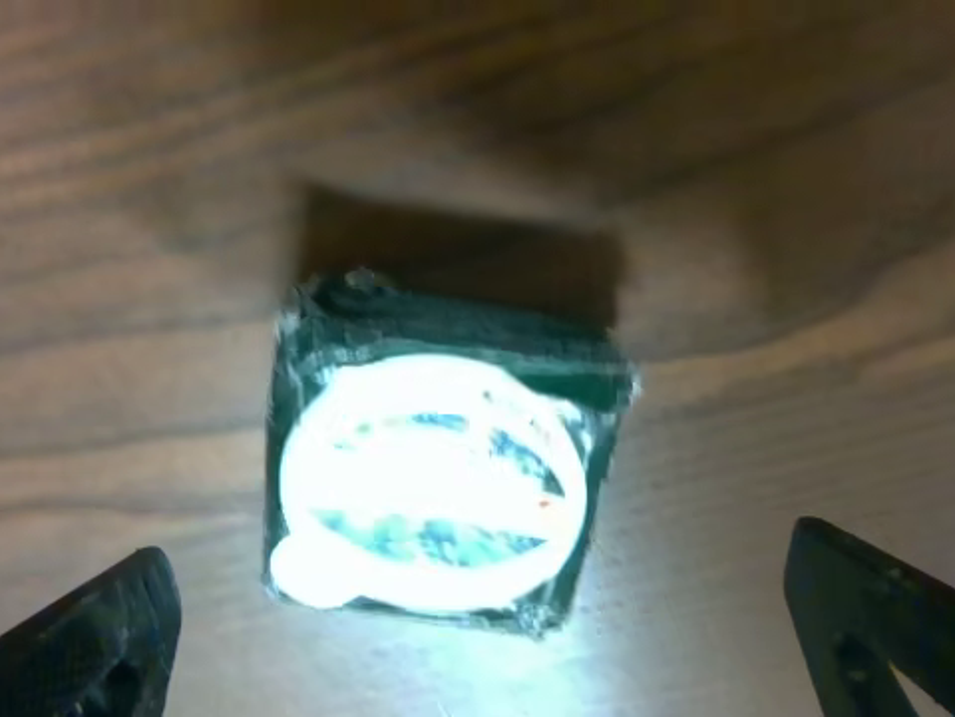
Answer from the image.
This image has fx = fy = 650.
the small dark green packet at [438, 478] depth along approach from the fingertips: 2 centimetres.
